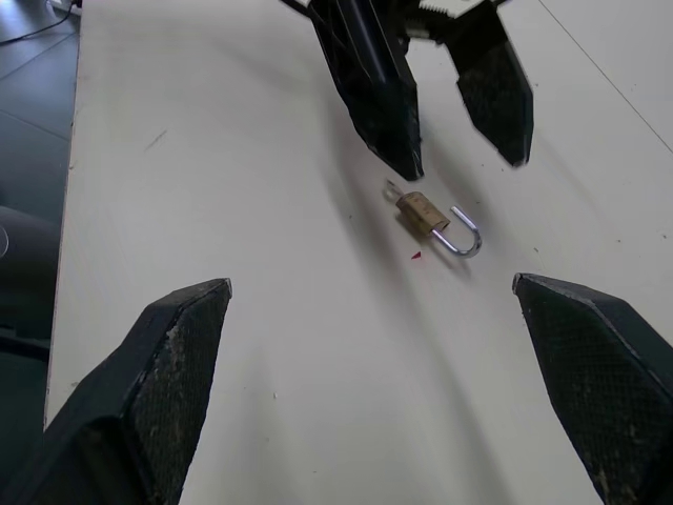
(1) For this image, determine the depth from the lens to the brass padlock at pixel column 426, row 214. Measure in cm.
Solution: Around 21.7 centimeters.
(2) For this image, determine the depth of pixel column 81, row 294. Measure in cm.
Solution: Around 17.9 centimeters.
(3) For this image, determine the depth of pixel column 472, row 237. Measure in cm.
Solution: Around 22.6 centimeters.
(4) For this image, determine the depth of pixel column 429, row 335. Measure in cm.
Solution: Around 19.3 centimeters.
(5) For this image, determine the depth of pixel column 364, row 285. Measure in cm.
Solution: Around 20.1 centimeters.
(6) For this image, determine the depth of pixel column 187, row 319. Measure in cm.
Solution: Around 7.7 centimeters.
